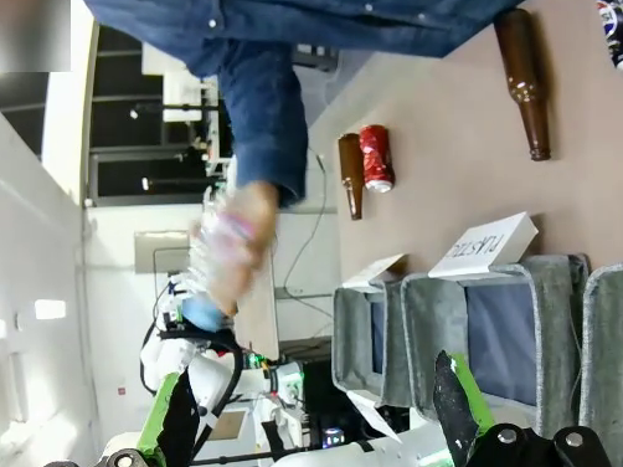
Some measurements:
depth from camera for point (134, 127)
Report lengths in cm. 475
Range to point (40, 447) (cm)? 272
At what distance from the camera does point (353, 355) appear (cm)? 87
What's the distance from my viewpoint to point (101, 275) (cm)? 460
Is point (590, 3) more in the foreground than point (511, 185)? (Y/N) Y
What's the range from the camera to point (14, 383) (cm)? 256
